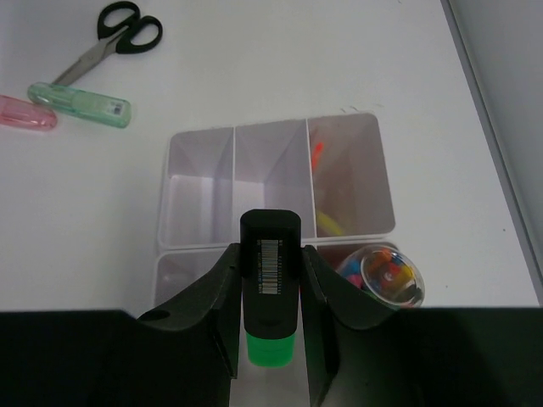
1. Depth check: is point (48, 26) in front of point (173, 21) from the camera's point of view? Return a boolean.
true
2. How far from the camera would you say point (312, 30) is? In centimetres, please. Leave out the unit.
45.3
3. Determine whether the scissors seen at (114, 36) or the green highlighter seen at (271, 250) is closer to the camera.
green highlighter
4. How much distance separates the camera from point (461, 270)? In centimetres, please. Leave out the unit.
38.9
5. How far away from the viewer does point (237, 281) sit? In centimetres, please. Leave out the unit.
11.2
6. The scissors seen at (114, 36) from point (173, 21), distance? In centimetres, please. Leave out the unit.
7.2
7. Camera-to-point (204, 170) range? In centimetres, please. Leave out the unit.
31.5
8. How far does the camera sit from point (426, 190)? In centimetres, please. Leave out the unit.
41.5
